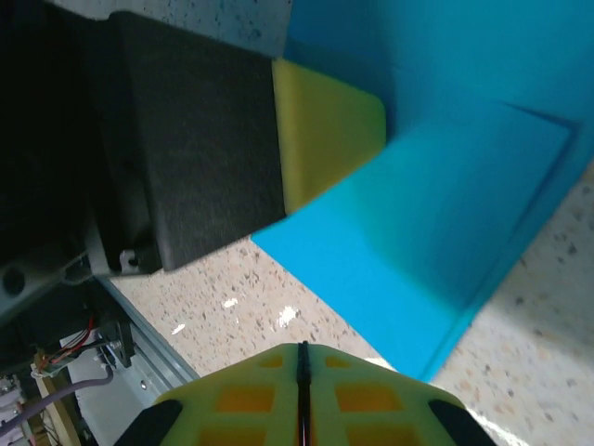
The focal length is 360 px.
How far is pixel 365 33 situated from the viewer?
0.104 m

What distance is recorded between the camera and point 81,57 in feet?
0.257

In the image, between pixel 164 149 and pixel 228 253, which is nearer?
pixel 164 149

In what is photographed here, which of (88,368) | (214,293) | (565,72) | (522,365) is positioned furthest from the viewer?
(88,368)

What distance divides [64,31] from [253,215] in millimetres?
57

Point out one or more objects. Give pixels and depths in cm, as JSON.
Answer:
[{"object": "paper", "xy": [445, 186], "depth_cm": 10.0}]

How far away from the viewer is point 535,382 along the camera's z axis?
98mm

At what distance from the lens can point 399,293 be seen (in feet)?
0.396

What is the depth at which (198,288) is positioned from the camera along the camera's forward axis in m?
0.227

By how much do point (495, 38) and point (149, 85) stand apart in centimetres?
7.8

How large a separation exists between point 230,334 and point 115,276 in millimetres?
126

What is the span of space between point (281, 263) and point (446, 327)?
0.073m

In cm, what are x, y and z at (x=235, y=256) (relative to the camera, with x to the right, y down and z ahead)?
(-3.2, 1.5, 18.5)

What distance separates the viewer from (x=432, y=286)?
0.365 ft

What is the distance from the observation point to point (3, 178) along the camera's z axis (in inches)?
2.70

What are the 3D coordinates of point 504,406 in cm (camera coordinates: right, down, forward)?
(6.1, 5.3, 10.6)

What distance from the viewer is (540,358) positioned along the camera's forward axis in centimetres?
9.5

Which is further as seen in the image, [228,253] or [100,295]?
[100,295]
